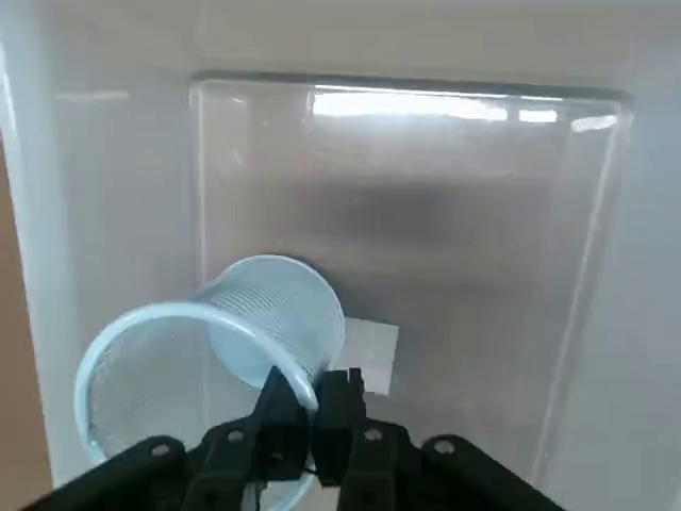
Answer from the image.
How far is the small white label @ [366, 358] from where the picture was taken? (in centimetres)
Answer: 24.2 cm
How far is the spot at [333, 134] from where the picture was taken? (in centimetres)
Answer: 21.5 cm
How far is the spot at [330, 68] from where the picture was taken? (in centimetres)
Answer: 20.7 cm
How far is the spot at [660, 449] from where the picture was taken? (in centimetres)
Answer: 23.0 cm
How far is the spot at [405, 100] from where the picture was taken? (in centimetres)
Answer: 20.6 cm
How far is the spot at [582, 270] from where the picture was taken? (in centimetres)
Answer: 21.2 cm
